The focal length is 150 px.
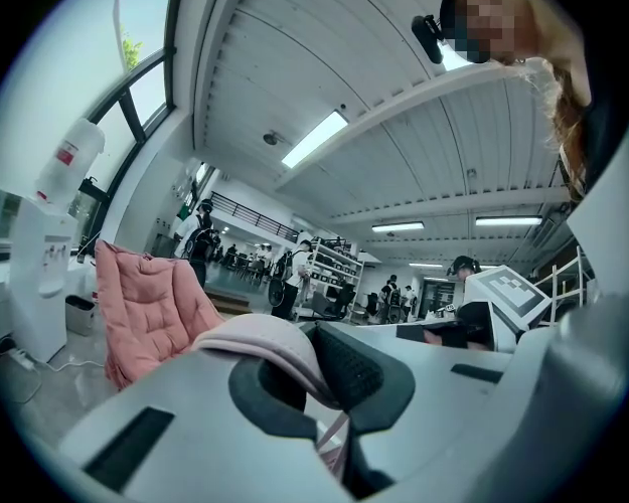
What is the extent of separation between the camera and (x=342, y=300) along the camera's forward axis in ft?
11.394

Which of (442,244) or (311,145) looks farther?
(442,244)

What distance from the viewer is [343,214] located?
4.190 m

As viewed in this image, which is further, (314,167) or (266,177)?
(266,177)

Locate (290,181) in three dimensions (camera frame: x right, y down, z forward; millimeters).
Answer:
(-552, -1597, 3284)

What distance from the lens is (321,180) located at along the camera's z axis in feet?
9.767

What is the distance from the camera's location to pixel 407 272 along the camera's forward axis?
4622mm

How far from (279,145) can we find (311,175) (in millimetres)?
883

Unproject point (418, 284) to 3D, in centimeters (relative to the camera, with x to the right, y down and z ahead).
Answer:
(348.3, 111.9, 455.0)

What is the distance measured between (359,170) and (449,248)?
384.4 centimetres

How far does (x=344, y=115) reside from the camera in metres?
1.502

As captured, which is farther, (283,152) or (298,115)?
(283,152)

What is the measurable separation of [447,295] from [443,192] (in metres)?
4.111

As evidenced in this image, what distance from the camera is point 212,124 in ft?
6.214

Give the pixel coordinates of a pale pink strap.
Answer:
(261,340)

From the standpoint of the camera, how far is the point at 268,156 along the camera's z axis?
260.1 centimetres

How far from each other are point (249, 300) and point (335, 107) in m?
3.700

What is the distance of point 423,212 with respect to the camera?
2.743 m
